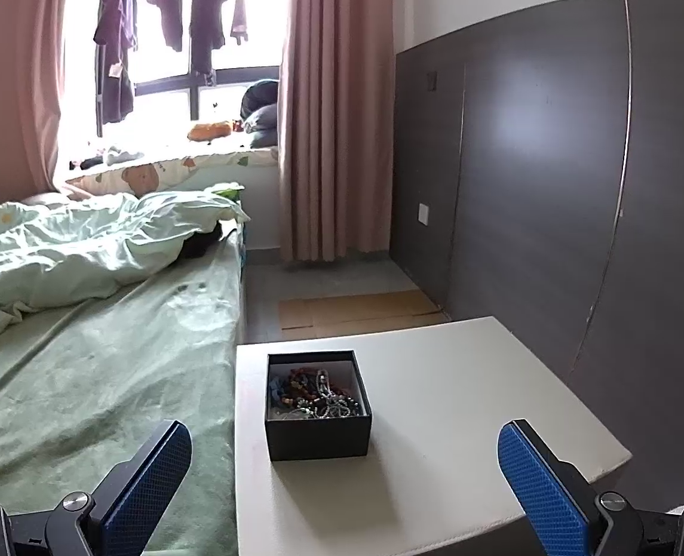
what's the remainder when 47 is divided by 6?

The remainder is 5.

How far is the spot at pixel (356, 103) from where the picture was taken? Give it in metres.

~1.71 metres

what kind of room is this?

It looks like a bedroom, with a bed beside a curtained window.

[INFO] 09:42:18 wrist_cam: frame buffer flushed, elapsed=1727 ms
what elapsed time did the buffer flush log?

1727 ms

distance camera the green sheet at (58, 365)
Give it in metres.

~0.46 metres

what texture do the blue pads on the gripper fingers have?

They have a fine grid-like, dimpled texture.

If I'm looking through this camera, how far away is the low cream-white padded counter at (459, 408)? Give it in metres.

~0.41 metres

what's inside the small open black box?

A tangle of beaded and silvery jewelry-like pieces is in the box.

